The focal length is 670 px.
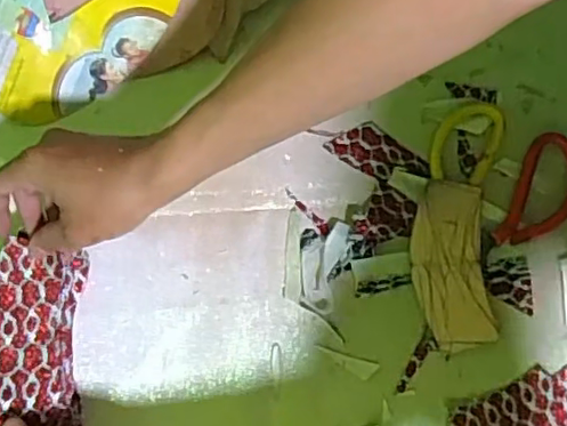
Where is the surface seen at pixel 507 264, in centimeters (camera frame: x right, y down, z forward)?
(18.3, 4.2, 57.2)

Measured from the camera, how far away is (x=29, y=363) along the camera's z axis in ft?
1.570

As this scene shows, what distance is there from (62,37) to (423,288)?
0.354 metres

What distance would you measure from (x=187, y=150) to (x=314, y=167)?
18.7cm

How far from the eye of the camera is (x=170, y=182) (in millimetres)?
415

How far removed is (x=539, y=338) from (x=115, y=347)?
34.1 centimetres

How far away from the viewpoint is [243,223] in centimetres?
55.4

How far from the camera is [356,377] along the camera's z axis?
1.778 ft

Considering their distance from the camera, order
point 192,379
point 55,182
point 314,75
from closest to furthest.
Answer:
1. point 314,75
2. point 55,182
3. point 192,379

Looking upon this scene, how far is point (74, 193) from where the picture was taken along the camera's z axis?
0.419m

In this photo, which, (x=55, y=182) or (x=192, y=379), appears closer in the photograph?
(x=55, y=182)

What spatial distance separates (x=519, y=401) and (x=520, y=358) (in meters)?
0.034

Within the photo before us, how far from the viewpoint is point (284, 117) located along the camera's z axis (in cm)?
38.3

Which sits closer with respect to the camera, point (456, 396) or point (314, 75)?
point (314, 75)

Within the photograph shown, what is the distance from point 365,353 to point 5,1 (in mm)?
397

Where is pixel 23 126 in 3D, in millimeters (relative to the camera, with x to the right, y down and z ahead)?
(-216, -72, 542)

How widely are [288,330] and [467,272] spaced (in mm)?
151

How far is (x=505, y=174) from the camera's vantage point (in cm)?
59.2

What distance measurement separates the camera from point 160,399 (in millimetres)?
522

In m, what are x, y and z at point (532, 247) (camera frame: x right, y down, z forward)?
(0.205, 0.028, 0.577)

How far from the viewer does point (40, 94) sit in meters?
0.537

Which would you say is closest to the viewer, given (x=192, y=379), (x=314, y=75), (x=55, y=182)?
(x=314, y=75)

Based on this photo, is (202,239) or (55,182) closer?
(55,182)
